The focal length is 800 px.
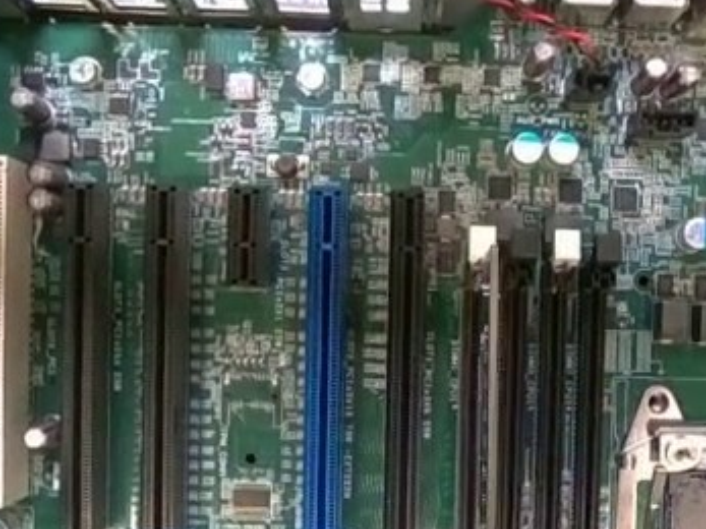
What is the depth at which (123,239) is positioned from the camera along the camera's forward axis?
21.7 centimetres

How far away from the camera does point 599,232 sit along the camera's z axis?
209 millimetres

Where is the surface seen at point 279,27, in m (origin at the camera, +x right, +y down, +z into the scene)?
(-0.019, -0.061, 0.219)

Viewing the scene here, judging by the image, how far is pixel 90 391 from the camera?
208 mm

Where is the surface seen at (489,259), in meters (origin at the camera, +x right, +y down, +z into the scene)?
(0.033, -0.001, 0.193)

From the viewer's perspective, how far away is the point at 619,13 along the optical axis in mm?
209

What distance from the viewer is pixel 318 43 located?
0.714 ft

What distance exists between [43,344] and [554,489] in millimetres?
139

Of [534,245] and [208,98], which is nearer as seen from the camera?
[534,245]

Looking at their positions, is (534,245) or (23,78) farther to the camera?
(23,78)

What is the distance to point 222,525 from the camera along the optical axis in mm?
209

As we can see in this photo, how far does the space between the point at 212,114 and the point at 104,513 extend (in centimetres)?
10.8

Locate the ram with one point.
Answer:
(491, 403)

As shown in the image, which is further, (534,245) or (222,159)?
(222,159)

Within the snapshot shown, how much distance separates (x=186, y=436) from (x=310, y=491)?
0.04 meters

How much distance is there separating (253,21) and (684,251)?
0.13 meters

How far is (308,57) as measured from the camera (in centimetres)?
21.8

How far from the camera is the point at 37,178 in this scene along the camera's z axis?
20.6 centimetres
